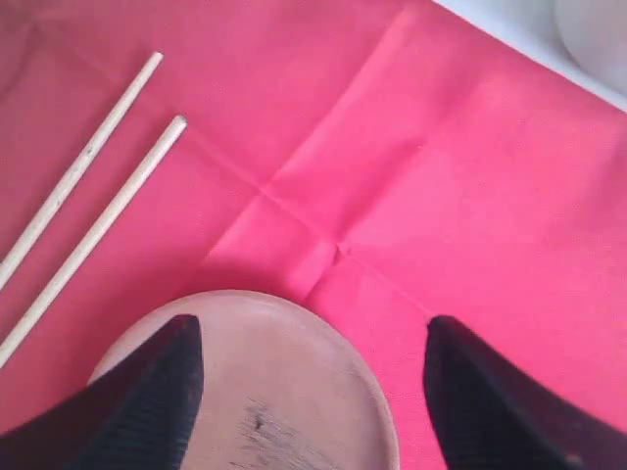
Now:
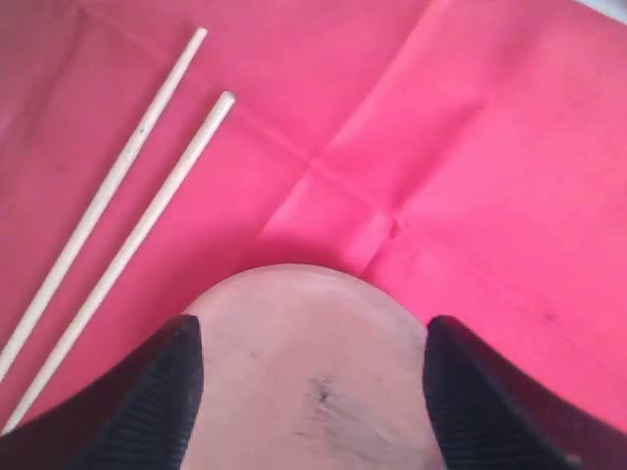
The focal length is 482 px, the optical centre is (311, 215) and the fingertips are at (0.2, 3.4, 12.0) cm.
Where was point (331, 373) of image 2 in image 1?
[267, 400]
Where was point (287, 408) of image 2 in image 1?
[221, 437]
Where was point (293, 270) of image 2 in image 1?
[235, 296]
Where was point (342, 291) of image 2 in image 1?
[282, 317]
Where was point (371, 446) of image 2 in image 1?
out of view
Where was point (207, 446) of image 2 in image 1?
out of view
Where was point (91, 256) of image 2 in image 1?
[28, 274]
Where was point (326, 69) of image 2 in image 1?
[279, 98]
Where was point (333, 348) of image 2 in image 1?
[271, 374]
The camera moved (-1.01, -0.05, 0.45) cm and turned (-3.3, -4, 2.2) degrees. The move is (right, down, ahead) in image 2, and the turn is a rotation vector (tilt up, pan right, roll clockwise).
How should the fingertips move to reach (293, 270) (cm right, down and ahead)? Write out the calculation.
Same point in image 1: (235, 296)
Lens distortion: small
With the camera's turn undone = (235, 296) rotated by (3.3, 4, -2.2) degrees = (272, 269)
Shift in x = 272 - 293 = -21 px
Pixels from centre = 272 - 311 = -39 px
Depth = (focal length · move right - pixels from centre · move ahead) / shift = (482 · (-1.01) - (-39) · 0.45) / (-21) = (-486.82 - (-17.55)) / (-21) = -469.27 / (-21) = 22.3 cm
Right of the camera = (x - centre x) · depth / focal length = (293 - 311) · 22.3 / 482 = -0.8 cm
Down from the camera = (y - centre y) · depth / focal length = (270 - 215) · 22.3 / 482 = 2.5 cm
Offset = (right, down, depth) - fingertips = (-0.8, 2.5, 22.3) - (0.2, 3.4, 12.0) = (-1.0, -0.9, 10.3) cm
Is that point where the fingertips would close? no
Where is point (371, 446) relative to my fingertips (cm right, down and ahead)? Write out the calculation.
Same point in image 1: out of view, so can't triangulate
Depth ≈ 22.1 cm
Right of the camera = (x - centre x) · depth / focal length = (371 - 311) · 22.1 / 482 = 2.8 cm
Down from the camera = (y - centre y) · depth / focal length = (446 - 215) · 22.1 / 482 = 10.6 cm
Offset = (right, down, depth) - fingertips = (2.8, 10.6, 22.1) - (0.2, 3.4, 12.0) = (2.6, 7.2, 10.1) cm
Is that point where the fingertips would close? no
